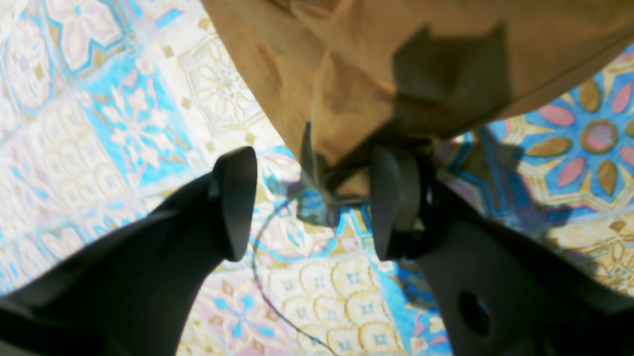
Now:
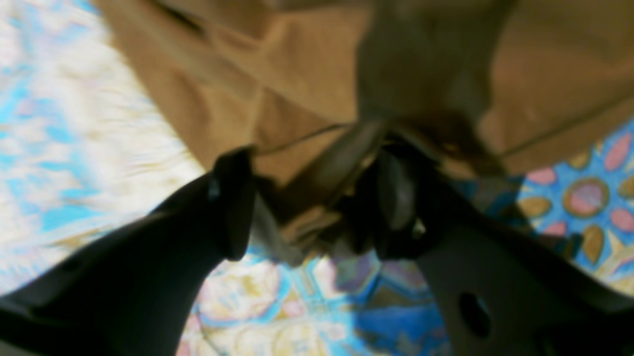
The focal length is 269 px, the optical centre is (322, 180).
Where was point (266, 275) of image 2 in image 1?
[327, 214]
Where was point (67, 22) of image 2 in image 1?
[168, 9]
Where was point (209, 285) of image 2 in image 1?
[281, 225]
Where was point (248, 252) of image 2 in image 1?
[313, 195]
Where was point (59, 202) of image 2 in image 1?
[156, 161]
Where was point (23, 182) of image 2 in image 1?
[125, 146]
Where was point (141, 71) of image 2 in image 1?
[231, 45]
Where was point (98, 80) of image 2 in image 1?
[192, 56]
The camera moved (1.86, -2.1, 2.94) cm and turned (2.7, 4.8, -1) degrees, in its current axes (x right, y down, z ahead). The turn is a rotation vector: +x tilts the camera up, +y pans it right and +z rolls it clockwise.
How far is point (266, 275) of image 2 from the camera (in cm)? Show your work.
Same point in image 1: (327, 214)
Lens distortion: small
Without the rotation = (327, 214) rotated by (-2.7, -4.8, 1) degrees = (304, 227)
Disparity in y = 227 − 275 = -48 px
Pixels from centre = 227 − 180 = 47 px
Depth = (focal length × move down − pixels from centre × move ahead) ÷ disparity = (269 × (-2.1) − 47 × 2.94) ÷ (-48) = (-564.9 − 138.18) ÷ (-48) = -703.08 ÷ (-48) = 14.6 cm
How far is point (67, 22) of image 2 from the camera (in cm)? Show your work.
Same point in image 1: (168, 9)
Lens distortion: small
Without the rotation = (168, 9) rotated by (-2.7, -4.8, 1) degrees = (145, 15)
Disparity in x = 145 − 67 = 78 px
Pixels from centre = 145 − 322 = -177 px
Depth = (focal length × move right − pixels from centre × move ahead) ÷ disparity = (269 × 1.86 − (-177) × 2.94) ÷ 78 = (500.34 − (-520.38)) ÷ 78 = 1020.72 ÷ 78 = 13.1 cm
